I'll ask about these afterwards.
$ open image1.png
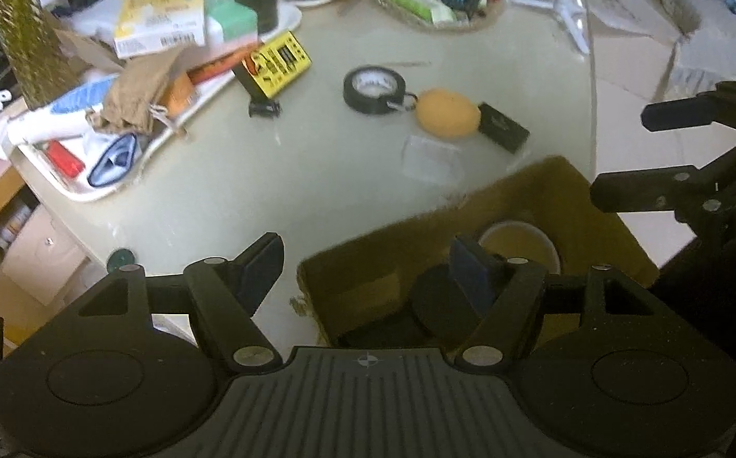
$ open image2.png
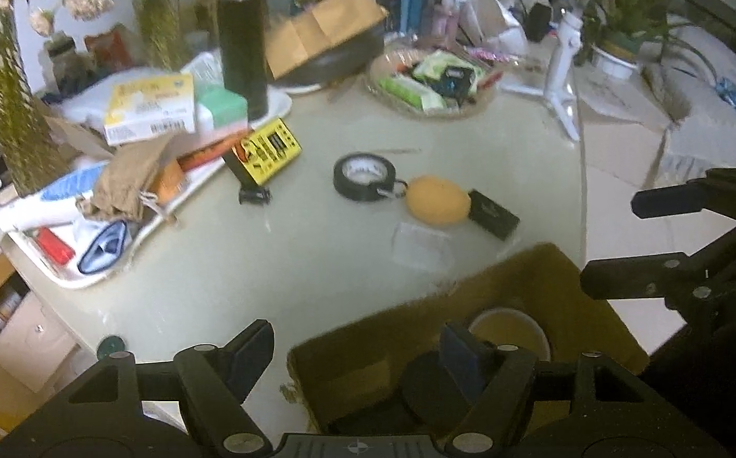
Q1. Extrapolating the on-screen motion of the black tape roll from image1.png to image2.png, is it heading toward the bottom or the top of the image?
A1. The bottom

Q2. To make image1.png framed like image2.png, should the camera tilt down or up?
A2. Up

